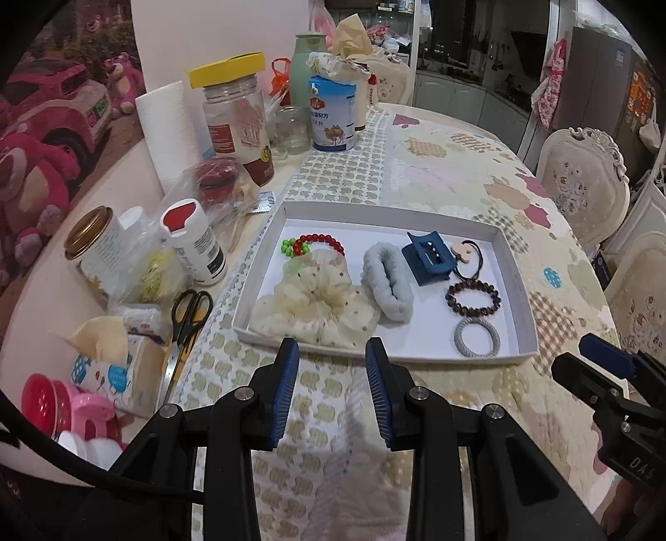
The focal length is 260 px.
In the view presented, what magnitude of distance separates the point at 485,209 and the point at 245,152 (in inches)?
17.54

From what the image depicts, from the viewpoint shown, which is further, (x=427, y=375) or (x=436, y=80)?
(x=436, y=80)

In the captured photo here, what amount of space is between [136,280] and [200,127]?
29.4 cm

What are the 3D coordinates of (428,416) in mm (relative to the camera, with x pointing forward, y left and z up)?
(66, -29, -42)

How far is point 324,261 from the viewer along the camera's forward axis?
0.269 meters

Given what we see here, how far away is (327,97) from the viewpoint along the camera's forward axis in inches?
16.47

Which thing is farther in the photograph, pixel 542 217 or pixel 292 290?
pixel 542 217

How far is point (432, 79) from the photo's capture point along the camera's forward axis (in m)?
2.201

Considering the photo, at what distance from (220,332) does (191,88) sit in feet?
1.279

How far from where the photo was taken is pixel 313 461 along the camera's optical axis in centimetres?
19.2

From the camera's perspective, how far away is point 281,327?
9.09 inches

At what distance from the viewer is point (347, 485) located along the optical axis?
177 mm

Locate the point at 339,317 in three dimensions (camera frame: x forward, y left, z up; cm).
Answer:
(24.8, -0.6, -3.7)

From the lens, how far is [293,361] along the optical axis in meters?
0.110

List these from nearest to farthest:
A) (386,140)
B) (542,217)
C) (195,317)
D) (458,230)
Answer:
(195,317)
(458,230)
(542,217)
(386,140)

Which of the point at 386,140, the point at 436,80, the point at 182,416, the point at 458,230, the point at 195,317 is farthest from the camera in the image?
the point at 436,80

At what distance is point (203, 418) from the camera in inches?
2.75

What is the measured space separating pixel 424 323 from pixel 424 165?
0.384 meters

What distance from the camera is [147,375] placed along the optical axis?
0.698 ft

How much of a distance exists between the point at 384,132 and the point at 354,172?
0.251 metres

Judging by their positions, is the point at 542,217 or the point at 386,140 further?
the point at 386,140

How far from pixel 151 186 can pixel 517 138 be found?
8.998ft

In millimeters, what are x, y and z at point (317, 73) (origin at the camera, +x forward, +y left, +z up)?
(397, 32, 422)
